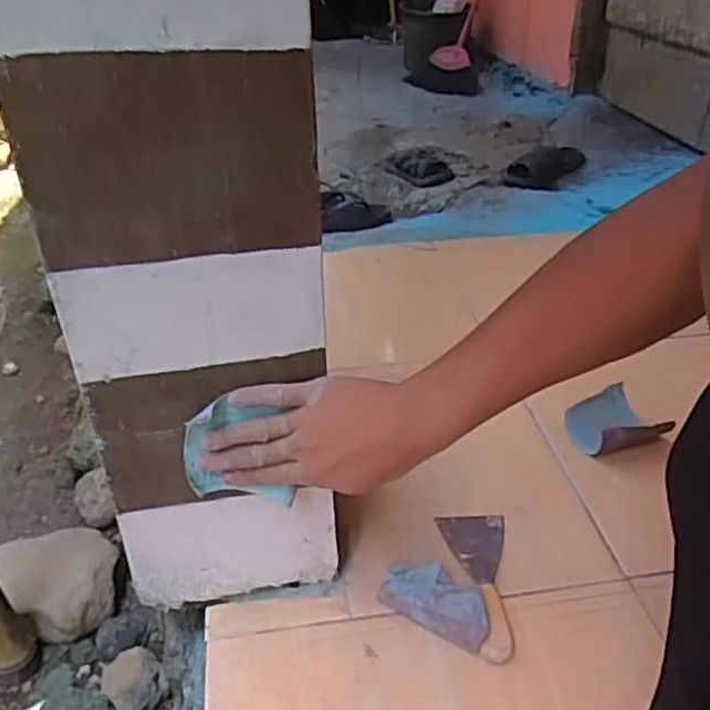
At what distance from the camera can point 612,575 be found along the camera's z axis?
0.693 m

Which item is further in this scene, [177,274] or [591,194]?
[591,194]

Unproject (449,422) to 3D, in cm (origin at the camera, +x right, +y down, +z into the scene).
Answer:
(6.7, 4.8, 50.3)

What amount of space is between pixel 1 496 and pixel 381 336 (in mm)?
943

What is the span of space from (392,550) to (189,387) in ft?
0.977

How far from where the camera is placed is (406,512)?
2.463 ft

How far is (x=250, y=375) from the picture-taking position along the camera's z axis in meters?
0.537

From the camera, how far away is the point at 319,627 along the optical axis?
64.8 cm

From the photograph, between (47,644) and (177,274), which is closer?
(177,274)

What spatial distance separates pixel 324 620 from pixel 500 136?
6.045ft

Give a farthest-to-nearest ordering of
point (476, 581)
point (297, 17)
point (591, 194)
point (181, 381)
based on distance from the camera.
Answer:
point (591, 194)
point (476, 581)
point (181, 381)
point (297, 17)

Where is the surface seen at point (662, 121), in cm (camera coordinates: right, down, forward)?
(87.9, -66.6, 200.5)

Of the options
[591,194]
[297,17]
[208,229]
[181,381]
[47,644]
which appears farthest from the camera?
[591,194]

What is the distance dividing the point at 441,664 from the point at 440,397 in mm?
263

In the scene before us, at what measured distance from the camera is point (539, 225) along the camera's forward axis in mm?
1559

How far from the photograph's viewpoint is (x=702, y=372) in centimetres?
81.8

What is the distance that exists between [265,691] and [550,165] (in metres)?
1.596

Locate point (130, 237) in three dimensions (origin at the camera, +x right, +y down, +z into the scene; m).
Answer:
(-0.146, -0.076, 0.458)

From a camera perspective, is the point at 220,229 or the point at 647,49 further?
the point at 647,49

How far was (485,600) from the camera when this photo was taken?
2.069 ft

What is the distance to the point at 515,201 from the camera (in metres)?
1.701

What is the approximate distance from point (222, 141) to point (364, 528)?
0.437 metres

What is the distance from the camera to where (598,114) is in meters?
2.216
